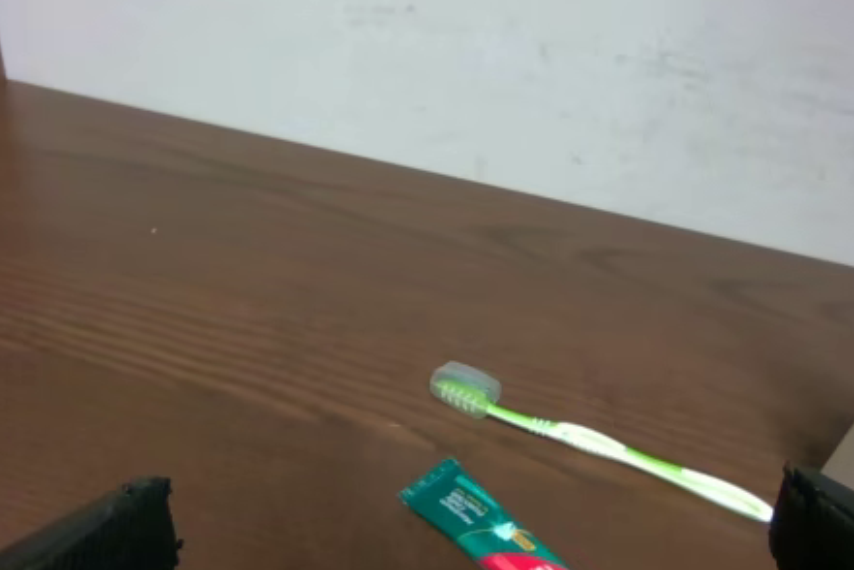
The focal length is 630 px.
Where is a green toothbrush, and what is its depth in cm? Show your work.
Position in the image: (463, 386)
Edges: (433, 374), (759, 521)
Apparent size = √((759 - 433)² + (521 - 374)²) = 358 px
Actual size ≈ 18.7 cm
Depth = focal length · actual size / apparent size = 630 · 18.7 / 358 = 32.9 cm
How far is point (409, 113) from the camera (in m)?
0.603
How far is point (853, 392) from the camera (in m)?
0.432
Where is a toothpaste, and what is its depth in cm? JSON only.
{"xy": [446, 497], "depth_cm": 29.0}
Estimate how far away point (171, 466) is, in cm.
29.0
